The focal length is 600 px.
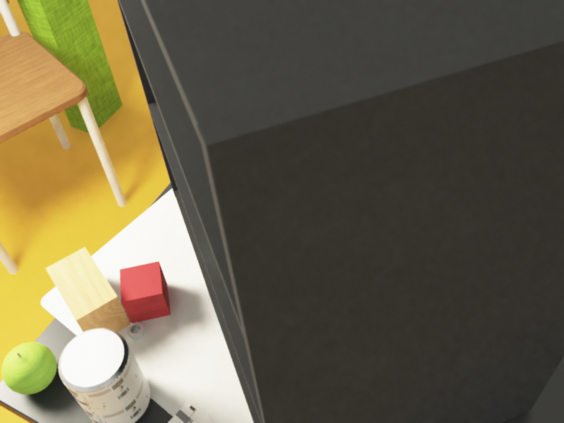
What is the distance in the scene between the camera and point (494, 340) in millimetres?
491

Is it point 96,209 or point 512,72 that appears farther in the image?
point 96,209

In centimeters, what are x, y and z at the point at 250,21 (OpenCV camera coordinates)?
(-1.5, -9.2, 29.3)

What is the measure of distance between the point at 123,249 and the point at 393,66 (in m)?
0.678

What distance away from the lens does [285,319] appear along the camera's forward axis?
0.350m

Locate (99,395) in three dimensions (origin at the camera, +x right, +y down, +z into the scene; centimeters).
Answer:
(-18.9, 19.0, 62.4)

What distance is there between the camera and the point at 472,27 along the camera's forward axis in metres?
0.278

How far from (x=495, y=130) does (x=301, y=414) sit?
10.54 inches

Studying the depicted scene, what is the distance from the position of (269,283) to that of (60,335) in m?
0.558

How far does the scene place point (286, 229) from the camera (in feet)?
0.955

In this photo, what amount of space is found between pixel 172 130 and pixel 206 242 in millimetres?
169

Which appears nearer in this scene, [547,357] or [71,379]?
[547,357]

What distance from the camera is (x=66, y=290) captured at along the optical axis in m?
0.747

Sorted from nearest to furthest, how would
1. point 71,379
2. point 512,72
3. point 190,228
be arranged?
point 512,72
point 71,379
point 190,228

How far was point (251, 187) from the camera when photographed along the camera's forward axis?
262 millimetres

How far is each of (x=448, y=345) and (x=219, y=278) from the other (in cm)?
23.9

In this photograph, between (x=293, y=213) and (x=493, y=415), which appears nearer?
(x=293, y=213)

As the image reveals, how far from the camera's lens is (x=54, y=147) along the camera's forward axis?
7.066ft

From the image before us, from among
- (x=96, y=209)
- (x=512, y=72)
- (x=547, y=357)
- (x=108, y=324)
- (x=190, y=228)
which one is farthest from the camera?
(x=96, y=209)

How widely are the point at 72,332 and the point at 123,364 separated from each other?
18.9cm

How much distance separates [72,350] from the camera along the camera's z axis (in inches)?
25.30

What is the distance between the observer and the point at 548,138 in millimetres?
315

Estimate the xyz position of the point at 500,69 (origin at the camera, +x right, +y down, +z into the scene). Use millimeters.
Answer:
(95, -62, 264)
